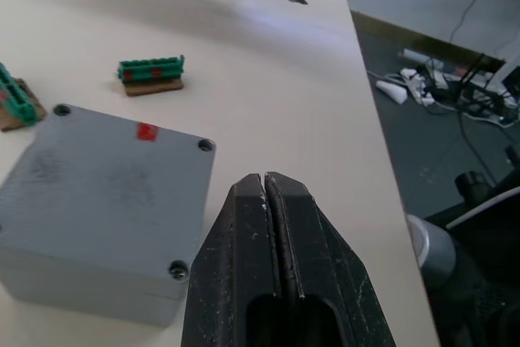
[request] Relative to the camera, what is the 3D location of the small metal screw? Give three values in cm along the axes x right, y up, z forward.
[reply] -6.9, 1.8, 14.8
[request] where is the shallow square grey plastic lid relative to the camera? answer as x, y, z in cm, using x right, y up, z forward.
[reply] -4.6, -1.4, 12.4
